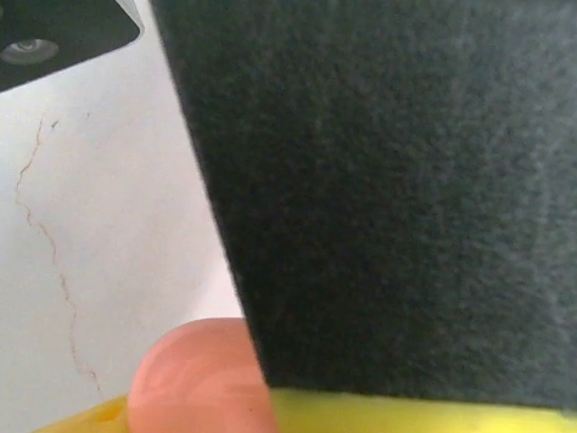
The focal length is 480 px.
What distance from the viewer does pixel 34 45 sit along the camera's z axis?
0.314 feet

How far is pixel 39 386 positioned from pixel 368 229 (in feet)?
0.956

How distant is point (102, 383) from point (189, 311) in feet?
0.201

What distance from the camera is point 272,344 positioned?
4.2cm

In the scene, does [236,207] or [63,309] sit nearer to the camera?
[236,207]

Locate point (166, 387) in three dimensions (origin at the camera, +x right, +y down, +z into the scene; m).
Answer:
(-0.018, 0.025, 0.069)

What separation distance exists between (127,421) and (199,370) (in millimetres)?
19

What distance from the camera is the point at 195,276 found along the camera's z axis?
30.0cm

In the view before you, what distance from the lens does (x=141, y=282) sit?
30.0cm

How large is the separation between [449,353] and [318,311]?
1.3cm

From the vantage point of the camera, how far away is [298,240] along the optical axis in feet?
0.128

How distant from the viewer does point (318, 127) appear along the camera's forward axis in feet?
0.122

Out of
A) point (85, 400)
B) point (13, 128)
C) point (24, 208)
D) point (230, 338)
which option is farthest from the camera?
point (13, 128)

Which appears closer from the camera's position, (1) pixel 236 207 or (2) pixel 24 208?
(1) pixel 236 207

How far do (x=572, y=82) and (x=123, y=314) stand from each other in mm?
291

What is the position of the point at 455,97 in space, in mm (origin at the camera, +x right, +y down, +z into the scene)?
(13, -9, 37)

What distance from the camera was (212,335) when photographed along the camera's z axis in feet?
0.242

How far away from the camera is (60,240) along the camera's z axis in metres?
0.318

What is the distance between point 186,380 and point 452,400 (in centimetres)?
4.0

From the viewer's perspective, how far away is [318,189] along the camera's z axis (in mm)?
38

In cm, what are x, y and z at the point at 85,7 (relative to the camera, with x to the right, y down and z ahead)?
(-3.7, -3.9, 9.2)

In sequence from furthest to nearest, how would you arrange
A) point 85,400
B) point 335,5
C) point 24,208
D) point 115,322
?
point 24,208
point 115,322
point 85,400
point 335,5

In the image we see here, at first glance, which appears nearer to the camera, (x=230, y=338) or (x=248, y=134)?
(x=248, y=134)
